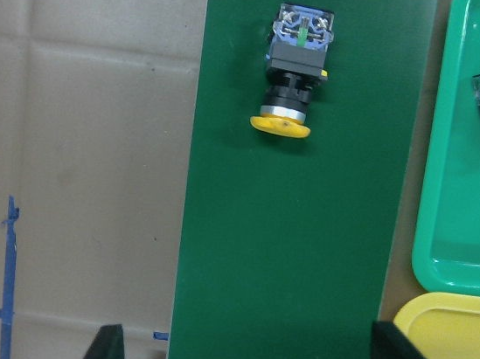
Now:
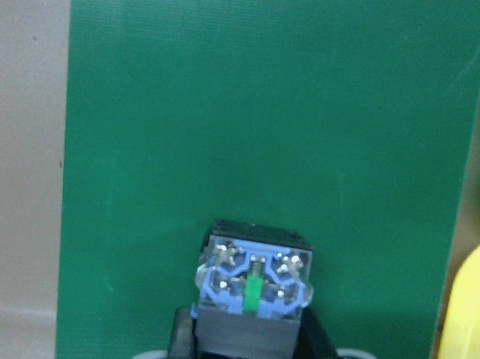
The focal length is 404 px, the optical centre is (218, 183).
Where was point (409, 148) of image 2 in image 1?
[357, 256]
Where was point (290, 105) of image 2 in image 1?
[296, 232]
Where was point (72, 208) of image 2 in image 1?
[181, 280]
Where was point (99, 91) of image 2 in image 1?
[199, 222]
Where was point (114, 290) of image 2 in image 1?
[200, 323]
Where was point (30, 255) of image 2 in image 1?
[132, 292]
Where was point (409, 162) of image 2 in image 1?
[357, 263]
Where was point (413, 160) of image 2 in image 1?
[359, 262]
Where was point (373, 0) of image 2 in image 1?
[340, 183]
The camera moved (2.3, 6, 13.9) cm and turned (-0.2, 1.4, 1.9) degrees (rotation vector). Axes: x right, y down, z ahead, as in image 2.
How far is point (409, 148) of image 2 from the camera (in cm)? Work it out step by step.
Match in image 1: (357, 256)
Lens distortion: small
Without the rotation = (357, 256) rotated by (0.2, -1.4, -1.9) degrees = (348, 250)
Shift in y = 250 − 148 = 102 px
Pixels from centre = 250 − 183 = 67 px
Depth = (focal length × move down − pixels from centre × move ahead) / shift = (404 × 6 − 67 × 13.9) / 102 = (2424 − 931.3) / 102 = 1492.7 / 102 = 14.6 cm
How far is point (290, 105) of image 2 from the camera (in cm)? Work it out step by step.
Match in image 1: (296, 232)
Lens distortion: small
Without the rotation = (296, 232) rotated by (0.2, -1.4, -1.9) degrees = (287, 228)
Shift in y = 228 − 105 = 123 px
Pixels from centre = 228 − 183 = 45 px
Depth = (focal length × move down − pixels from centre × move ahead) / shift = (404 × 6 − 45 × 13.9) / 123 = (2424 − 625.5) / 123 = 1798.5 / 123 = 14.6 cm
